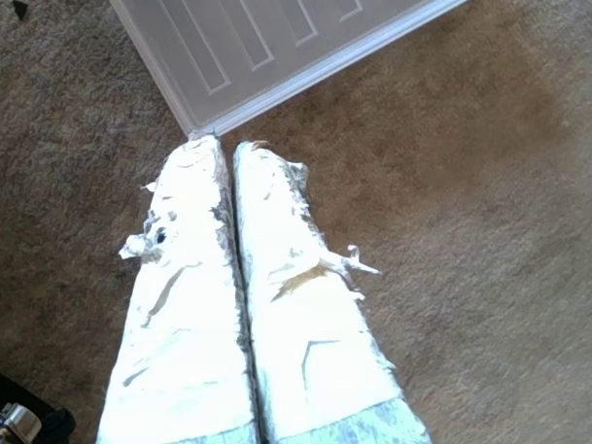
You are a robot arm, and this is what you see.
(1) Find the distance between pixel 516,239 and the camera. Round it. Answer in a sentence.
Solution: The depth of pixel 516,239 is 57 centimetres.
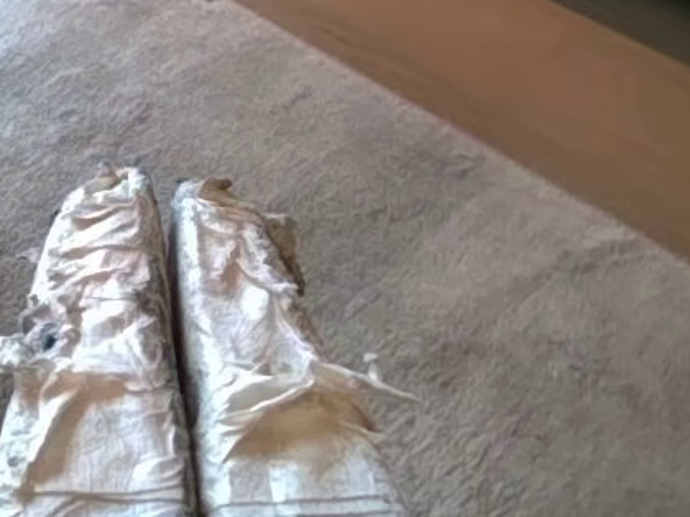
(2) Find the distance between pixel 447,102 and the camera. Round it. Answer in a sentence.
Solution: The depth of pixel 447,102 is 125 centimetres.
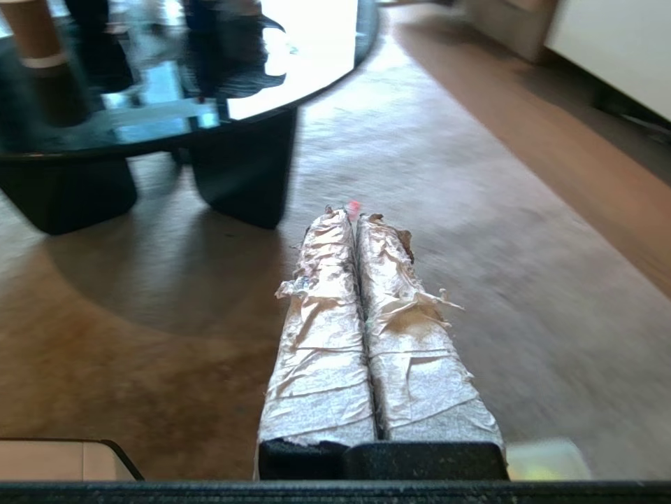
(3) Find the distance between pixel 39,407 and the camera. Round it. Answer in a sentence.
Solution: The depth of pixel 39,407 is 73 centimetres.
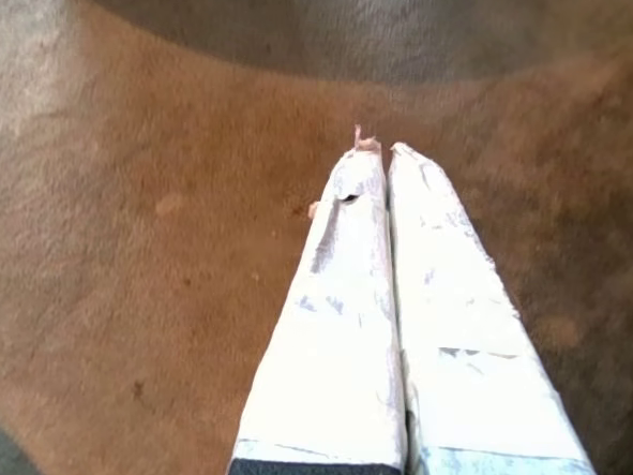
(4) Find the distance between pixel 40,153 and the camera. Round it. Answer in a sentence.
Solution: The depth of pixel 40,153 is 67 centimetres.
